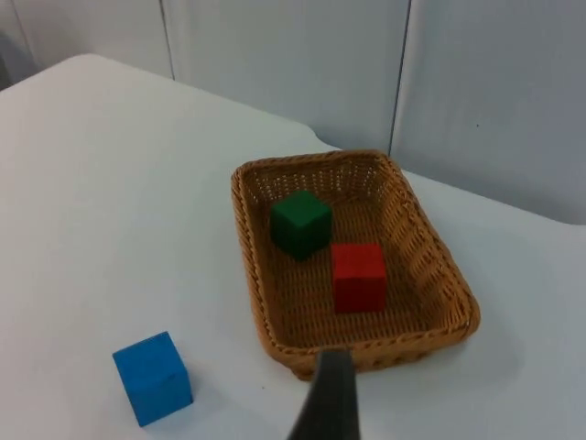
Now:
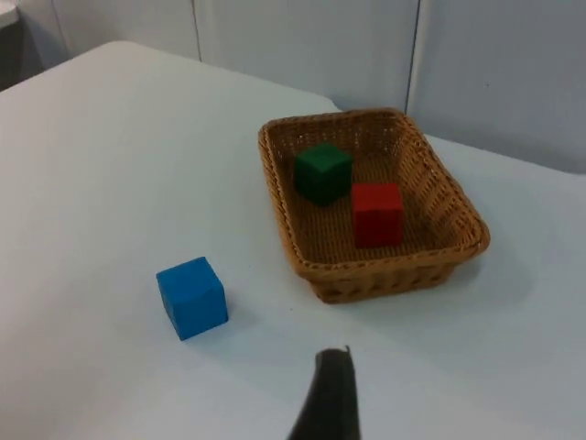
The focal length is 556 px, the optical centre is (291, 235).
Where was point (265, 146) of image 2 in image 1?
[238, 194]
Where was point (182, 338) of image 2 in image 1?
[142, 424]
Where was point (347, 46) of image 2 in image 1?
[329, 75]
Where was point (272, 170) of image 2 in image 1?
[245, 225]
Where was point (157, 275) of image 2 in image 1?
[114, 355]
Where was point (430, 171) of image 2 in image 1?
[416, 228]
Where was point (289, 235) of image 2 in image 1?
[262, 308]
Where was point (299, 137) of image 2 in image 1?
[277, 179]
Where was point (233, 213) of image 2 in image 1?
[204, 265]
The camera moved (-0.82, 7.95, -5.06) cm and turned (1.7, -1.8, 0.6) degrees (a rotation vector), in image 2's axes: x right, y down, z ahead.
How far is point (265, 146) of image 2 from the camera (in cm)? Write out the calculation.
Same point in image 1: (238, 194)
Lens distortion: small
With the camera's turn undone = (238, 194) rotated by (-1.7, 1.8, -0.6) degrees = (255, 211)
Shift in y = 211 - 146 = 65 px
Pixels from centre = 211 - 235 = -24 px
Depth = (focal length * move down - pixels from centre * move ahead) / shift = (556 * 7.95 - (-24) * (-5.06)) / 65 = (4420.2 - 121.44) / 65 = 4298.76 / 65 = 66.1 cm
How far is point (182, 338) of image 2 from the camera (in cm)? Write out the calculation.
Same point in image 1: (142, 424)
Lens distortion: small
With the camera's turn undone = (142, 424) rotated by (-1.7, 1.8, -0.6) degrees = (161, 442)
Shift in y = 442 - 338 = 104 px
Pixels from centre = 442 - 235 = 207 px
Depth = (focal length * move down - pixels from centre * move ahead) / shift = (556 * 7.95 - 207 * (-5.06)) / 104 = (4420.2 - (-1047.42)) / 104 = 5467.62 / 104 = 52.6 cm
